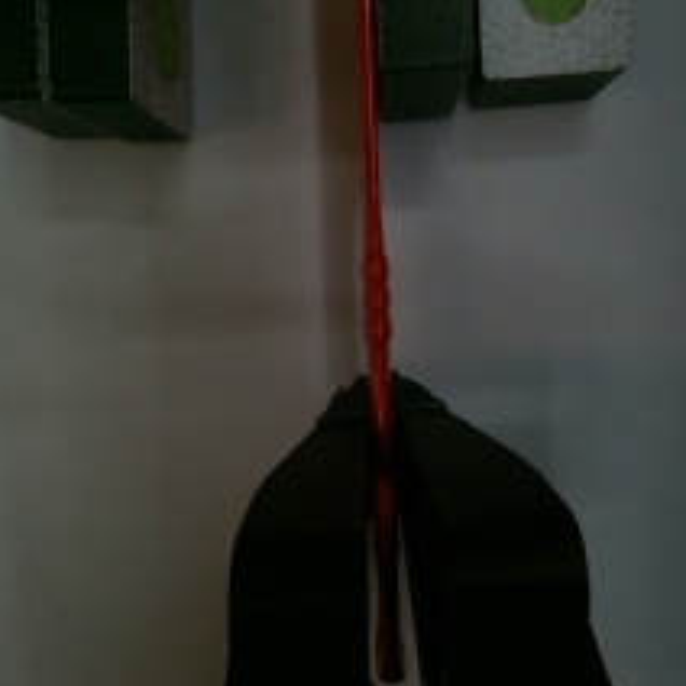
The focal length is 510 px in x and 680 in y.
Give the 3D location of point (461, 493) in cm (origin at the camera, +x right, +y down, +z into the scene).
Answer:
(1.9, 1.8, 8.0)

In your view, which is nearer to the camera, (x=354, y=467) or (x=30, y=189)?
(x=354, y=467)

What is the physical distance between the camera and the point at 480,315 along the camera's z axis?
6.29 inches

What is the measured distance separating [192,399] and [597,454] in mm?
132

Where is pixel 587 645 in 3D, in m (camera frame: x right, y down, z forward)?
(0.034, 0.031, 0.069)

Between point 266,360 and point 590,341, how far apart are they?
10.3 centimetres

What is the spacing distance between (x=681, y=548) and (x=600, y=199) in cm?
8.7

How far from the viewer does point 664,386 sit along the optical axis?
155 mm

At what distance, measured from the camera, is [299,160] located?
161mm

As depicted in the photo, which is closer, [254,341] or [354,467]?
[354,467]

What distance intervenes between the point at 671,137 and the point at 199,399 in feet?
0.531

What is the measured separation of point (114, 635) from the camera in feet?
0.574

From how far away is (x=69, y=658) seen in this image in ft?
0.582

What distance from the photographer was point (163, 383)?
170 millimetres

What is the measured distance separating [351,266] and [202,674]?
114 mm

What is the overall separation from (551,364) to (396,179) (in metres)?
0.066

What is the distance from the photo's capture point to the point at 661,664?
159mm

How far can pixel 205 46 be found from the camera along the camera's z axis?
16.1cm

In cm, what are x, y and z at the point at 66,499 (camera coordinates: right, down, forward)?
(-9.5, 4.0, 17.5)

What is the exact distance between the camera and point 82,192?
6.61 inches

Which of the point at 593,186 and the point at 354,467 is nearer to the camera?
the point at 354,467
